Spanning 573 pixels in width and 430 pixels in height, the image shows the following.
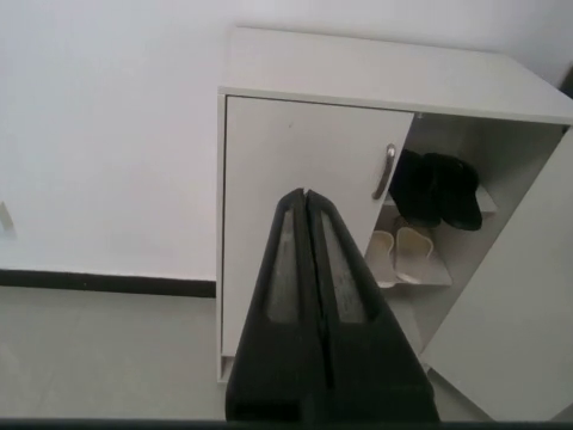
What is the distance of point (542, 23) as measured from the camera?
69.4 centimetres

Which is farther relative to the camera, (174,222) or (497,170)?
(174,222)

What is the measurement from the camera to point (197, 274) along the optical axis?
1043mm

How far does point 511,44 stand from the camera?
713mm

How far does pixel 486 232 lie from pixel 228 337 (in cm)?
53.0

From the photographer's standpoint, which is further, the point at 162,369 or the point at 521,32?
the point at 162,369

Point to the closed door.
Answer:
(299,179)

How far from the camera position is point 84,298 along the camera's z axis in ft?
3.43

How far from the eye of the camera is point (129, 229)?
935mm

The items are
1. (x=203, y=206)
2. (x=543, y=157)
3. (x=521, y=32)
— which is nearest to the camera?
(x=543, y=157)

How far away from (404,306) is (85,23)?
92.6cm

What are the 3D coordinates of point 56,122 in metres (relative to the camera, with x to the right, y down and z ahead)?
(-0.457, -0.184, 0.756)

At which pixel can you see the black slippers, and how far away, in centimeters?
(442, 190), 69.3 centimeters

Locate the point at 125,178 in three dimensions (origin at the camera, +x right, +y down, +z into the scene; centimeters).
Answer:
(-35.4, -8.0, 84.3)

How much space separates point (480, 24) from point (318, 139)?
0.42 meters

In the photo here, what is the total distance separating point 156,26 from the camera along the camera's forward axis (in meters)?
0.66

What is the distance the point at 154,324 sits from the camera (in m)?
1.02

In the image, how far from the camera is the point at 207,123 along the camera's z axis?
771 mm

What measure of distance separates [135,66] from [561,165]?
0.70m
